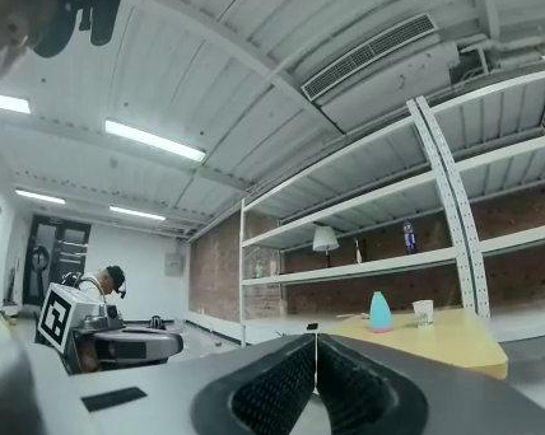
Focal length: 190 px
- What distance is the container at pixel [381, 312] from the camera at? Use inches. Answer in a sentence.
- Measured from the camera, the container at pixel [381, 312] is 20.9 in away.
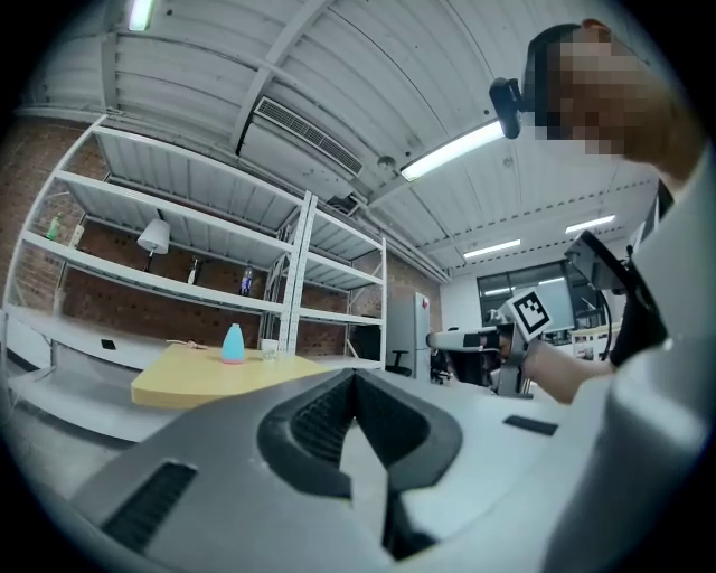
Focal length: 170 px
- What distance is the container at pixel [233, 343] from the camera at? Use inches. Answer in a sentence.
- Measured from the camera, the container at pixel [233, 343] is 19.6 in away.
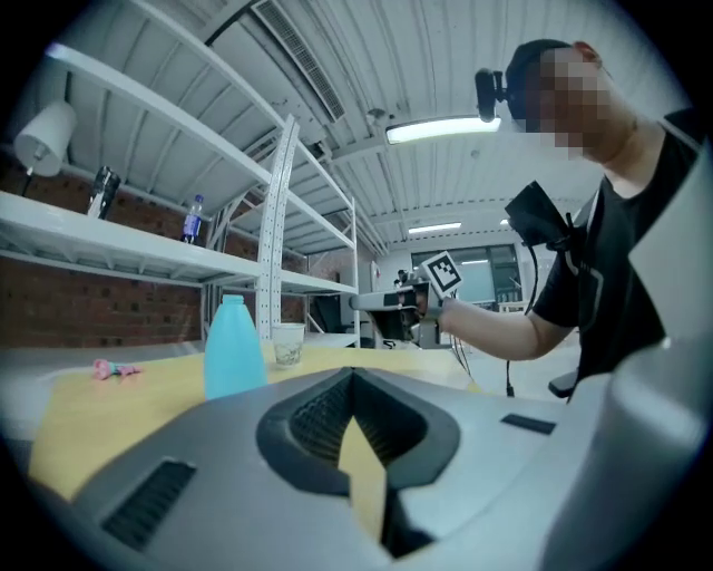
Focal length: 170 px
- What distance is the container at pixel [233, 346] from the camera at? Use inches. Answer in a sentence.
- Measured from the camera, the container at pixel [233, 346] is 6.0 in away.
